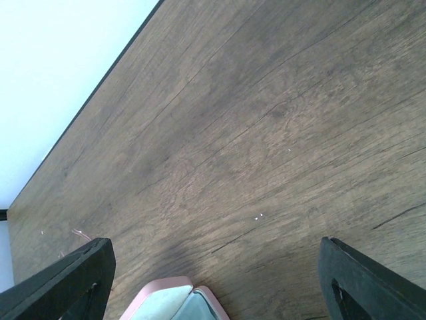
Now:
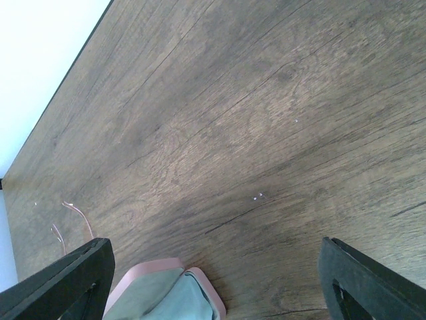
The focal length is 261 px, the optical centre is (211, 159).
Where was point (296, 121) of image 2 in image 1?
[289, 150]
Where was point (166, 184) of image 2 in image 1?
[174, 208]
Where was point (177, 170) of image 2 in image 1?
[185, 195]
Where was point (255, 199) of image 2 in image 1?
[256, 218]
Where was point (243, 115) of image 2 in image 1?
[244, 145]
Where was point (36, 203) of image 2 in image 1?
[42, 232]
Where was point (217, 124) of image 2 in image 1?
[221, 154]
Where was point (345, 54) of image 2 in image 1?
[326, 96]
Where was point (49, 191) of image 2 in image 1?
[57, 220]
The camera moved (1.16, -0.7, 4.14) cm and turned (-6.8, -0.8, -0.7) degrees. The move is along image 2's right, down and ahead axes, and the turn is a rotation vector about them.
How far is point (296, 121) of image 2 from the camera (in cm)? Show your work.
In image 1: (289, 150)
Lens distortion: small
With the camera's turn undone = (289, 150) rotated by (6.8, 0.8, 0.7) degrees = (294, 120)
Disparity in x = 294 - 296 = -2 px, too small to triangulate
Depth by eye: about 24.6 cm
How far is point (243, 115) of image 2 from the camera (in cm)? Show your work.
In image 1: (244, 145)
Lens distortion: small
With the camera's turn undone = (244, 145) rotated by (6.8, 0.8, 0.7) degrees = (249, 114)
Disparity in x = 249 - 243 = 6 px, too small to triangulate
Depth by eye: about 28.1 cm
